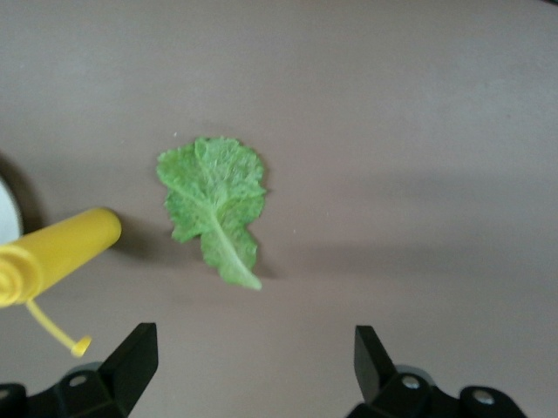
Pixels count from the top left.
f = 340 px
Question: A vertical line sweeps across the photo from right to left. Which does it reach last, the yellow squeeze bottle @ (39, 259) or the lettuce leaf? Format: JSON
Answer: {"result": "the yellow squeeze bottle"}

Question: In an image editor, if I drag the gripper horizontally until it overlaps the lettuce leaf, which direction, right or left, do I drag? Format: JSON
Answer: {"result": "left"}

Question: Is the yellow squeeze bottle @ (39, 259) lost if only the right half of the frame is kept? Format: JSON
Answer: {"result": "yes"}

